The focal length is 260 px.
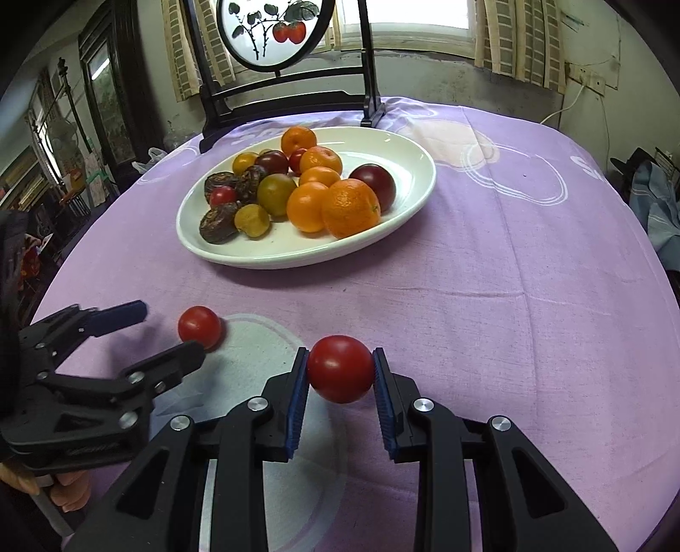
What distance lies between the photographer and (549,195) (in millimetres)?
215

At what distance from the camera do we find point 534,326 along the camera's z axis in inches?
5.54

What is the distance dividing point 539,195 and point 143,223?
19.77 inches

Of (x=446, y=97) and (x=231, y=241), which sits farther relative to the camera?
(x=446, y=97)

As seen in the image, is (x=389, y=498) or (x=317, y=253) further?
(x=317, y=253)

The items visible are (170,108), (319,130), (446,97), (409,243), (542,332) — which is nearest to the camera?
(542,332)

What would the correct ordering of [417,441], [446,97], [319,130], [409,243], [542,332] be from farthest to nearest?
[446,97], [319,130], [409,243], [542,332], [417,441]

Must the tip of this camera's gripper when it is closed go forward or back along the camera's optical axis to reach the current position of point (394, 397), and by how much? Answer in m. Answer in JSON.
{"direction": "back", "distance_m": 0.047}

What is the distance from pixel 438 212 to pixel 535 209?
11.3 centimetres

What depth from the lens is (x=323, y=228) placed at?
0.20 metres

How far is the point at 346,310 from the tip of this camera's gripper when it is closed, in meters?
0.04

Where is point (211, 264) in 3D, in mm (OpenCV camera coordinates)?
(-114, -21, 209)

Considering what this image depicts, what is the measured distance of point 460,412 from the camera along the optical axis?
12.0 cm

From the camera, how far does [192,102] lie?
0.97 metres

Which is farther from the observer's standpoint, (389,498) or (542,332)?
(542,332)

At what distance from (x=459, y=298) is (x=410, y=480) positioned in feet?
0.39

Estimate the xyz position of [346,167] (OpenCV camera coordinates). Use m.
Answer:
(0.006, -0.135, 0.270)

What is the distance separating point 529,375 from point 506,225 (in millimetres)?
138

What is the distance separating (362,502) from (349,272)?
0.484ft

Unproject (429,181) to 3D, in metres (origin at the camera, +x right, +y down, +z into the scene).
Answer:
(0.070, -0.086, 0.190)

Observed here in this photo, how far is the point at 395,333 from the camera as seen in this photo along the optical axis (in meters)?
0.15

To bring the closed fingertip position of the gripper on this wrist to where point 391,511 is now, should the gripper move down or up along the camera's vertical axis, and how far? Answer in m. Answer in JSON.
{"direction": "down", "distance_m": 0.073}

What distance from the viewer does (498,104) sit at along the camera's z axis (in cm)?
67.7

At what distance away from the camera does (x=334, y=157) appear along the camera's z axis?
0.24 metres

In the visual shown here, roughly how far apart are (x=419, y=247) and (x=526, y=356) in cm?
11.3

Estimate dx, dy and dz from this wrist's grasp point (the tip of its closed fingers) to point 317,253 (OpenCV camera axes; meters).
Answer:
(-0.015, -0.057, 0.022)

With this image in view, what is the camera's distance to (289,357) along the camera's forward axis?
0.15 m
